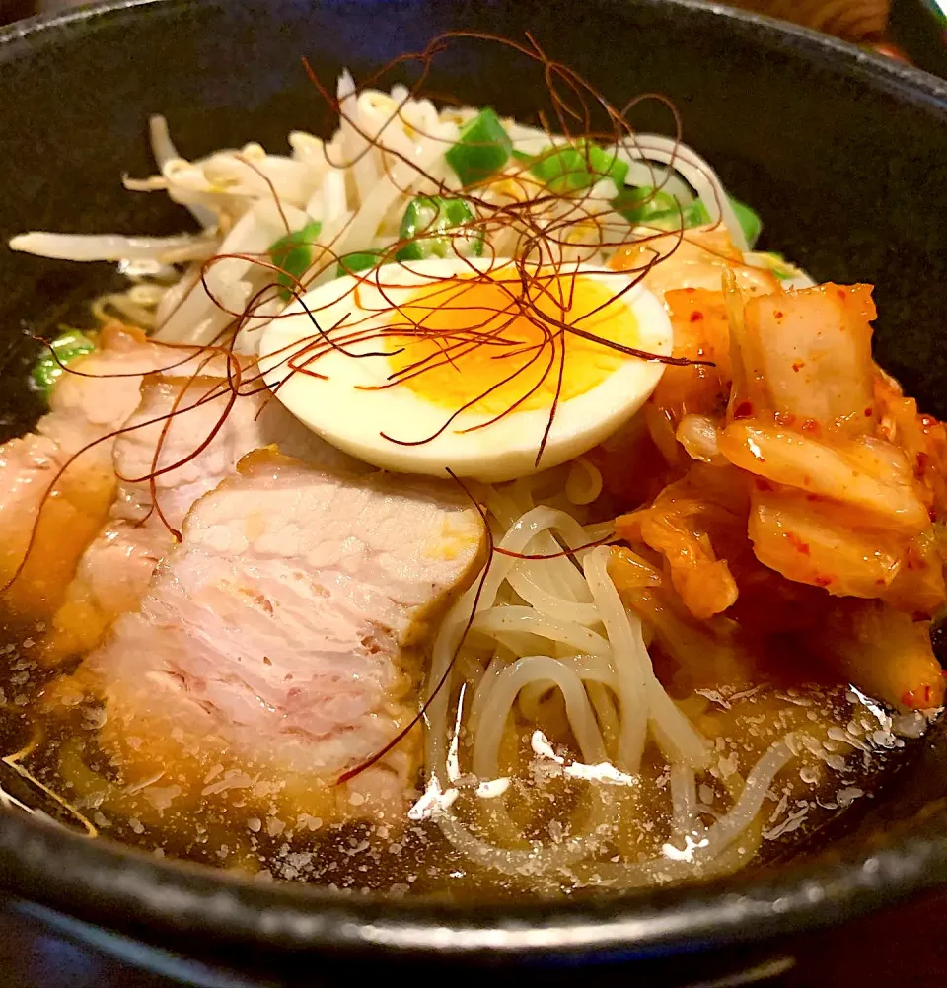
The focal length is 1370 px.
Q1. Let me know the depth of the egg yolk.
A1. From where the picture was taken, the egg yolk is about 7.4 in away.

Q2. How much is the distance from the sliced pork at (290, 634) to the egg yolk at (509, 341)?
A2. Straight-line distance, the sliced pork at (290, 634) to the egg yolk at (509, 341): 2.0 in.

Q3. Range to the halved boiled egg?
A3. Along the camera's viewing axis, the halved boiled egg is 7.3 in out.

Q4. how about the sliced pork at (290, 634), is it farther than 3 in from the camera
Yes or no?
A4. yes

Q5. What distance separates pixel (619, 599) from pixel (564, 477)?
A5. The estimated distance from pixel (564, 477) to pixel (619, 599) is 0.8 in.

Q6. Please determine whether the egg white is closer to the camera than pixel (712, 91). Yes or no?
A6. yes

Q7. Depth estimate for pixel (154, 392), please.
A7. The distance from the camera to pixel (154, 392) comes out to 7.9 in.

